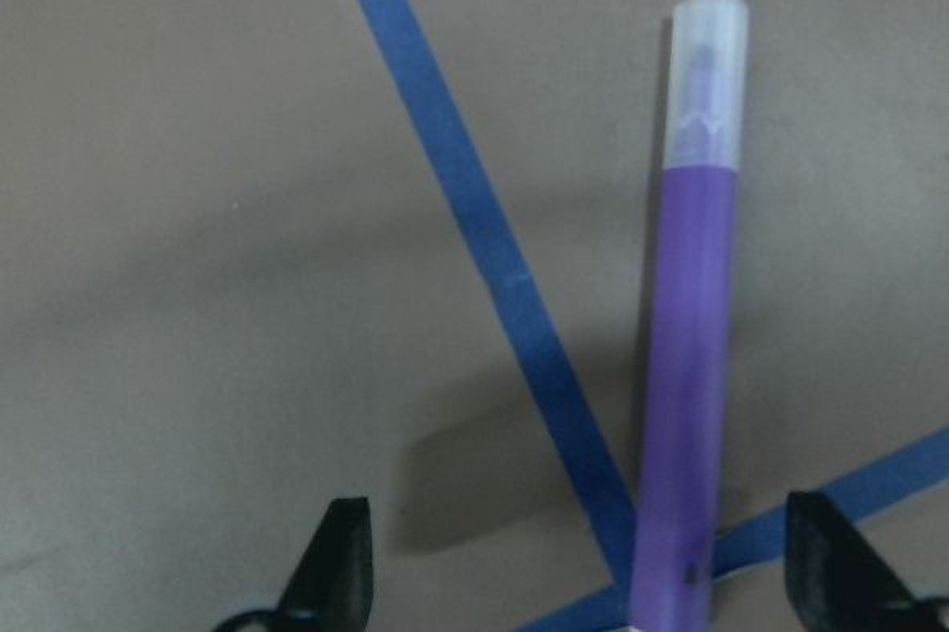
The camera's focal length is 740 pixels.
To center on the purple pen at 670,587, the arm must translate right.
